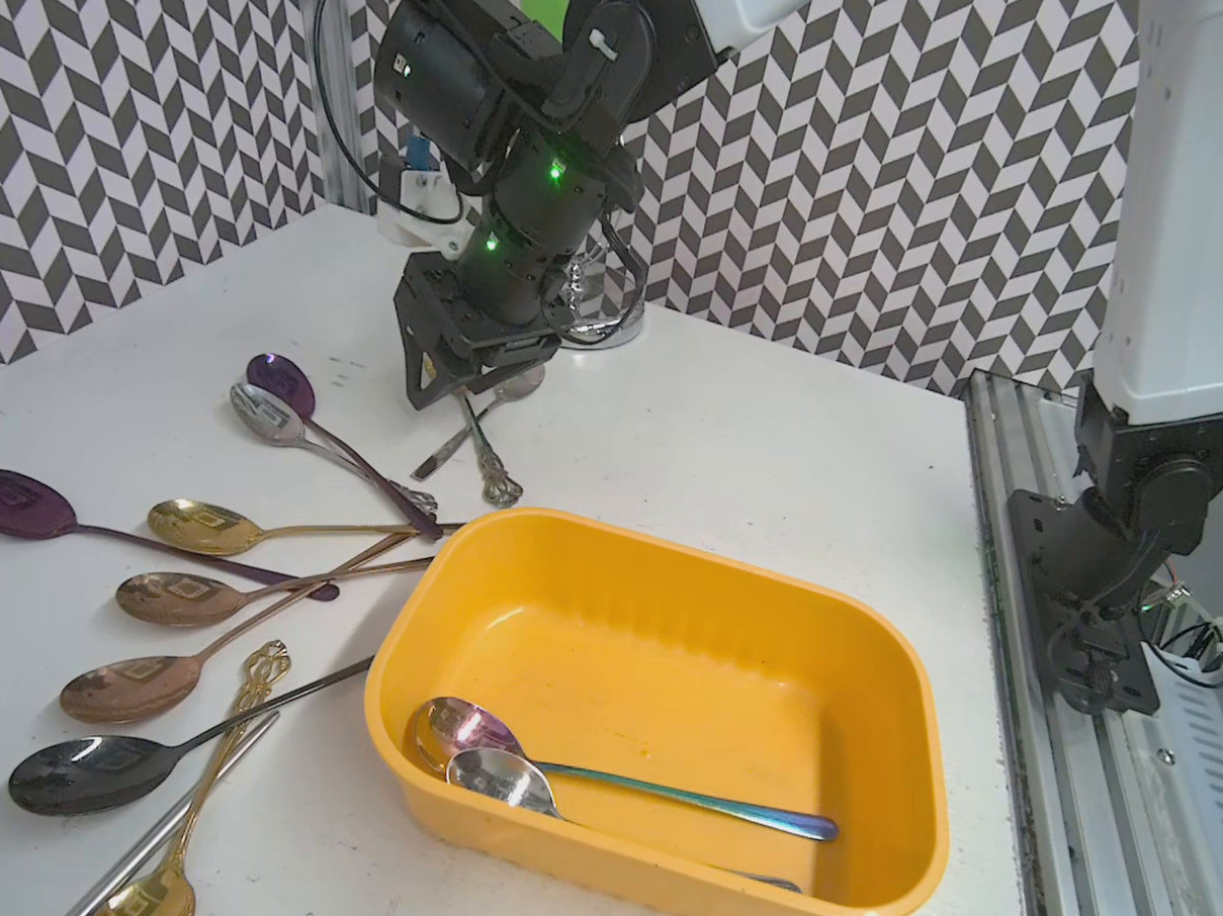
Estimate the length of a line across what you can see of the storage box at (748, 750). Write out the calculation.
True size ≈ 24.1 cm
Endpoints: (386, 639), (944, 811)
Apparent size = √((944 − 386)² + (811 − 639)²) = 584 px
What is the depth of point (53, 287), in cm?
50.4
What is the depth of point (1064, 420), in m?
0.641
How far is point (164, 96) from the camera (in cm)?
54.8
